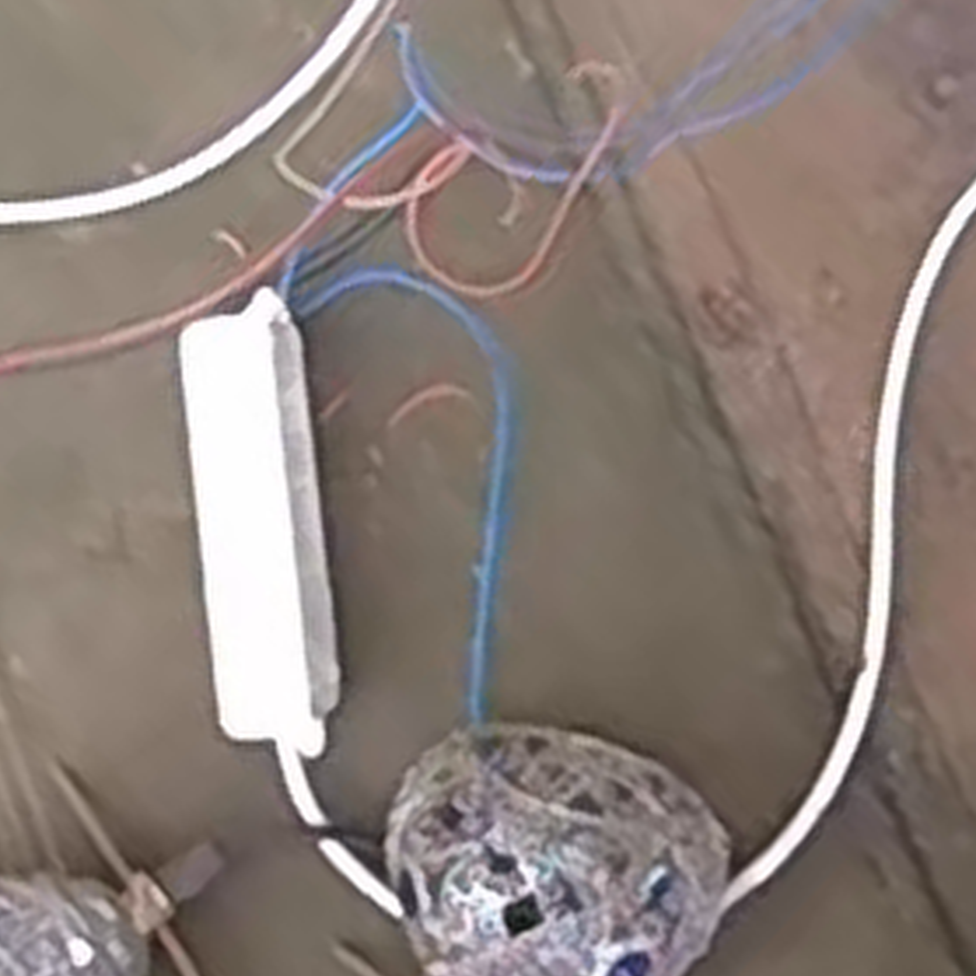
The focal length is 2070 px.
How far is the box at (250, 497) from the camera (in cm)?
71.0
